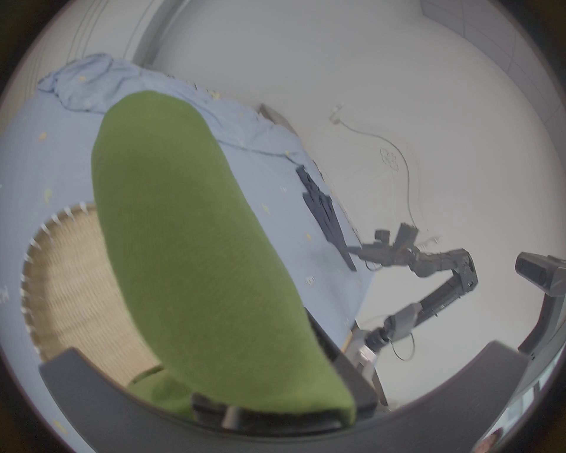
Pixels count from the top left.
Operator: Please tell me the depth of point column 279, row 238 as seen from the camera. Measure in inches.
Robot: 20.1 inches
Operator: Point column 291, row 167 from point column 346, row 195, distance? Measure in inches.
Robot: 22.9 inches
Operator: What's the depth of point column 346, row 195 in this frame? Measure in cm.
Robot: 122.6 centimetres
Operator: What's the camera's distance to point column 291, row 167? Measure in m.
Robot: 0.920 metres
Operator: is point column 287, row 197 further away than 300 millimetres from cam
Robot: Yes
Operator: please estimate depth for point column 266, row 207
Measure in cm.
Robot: 54.2 centimetres
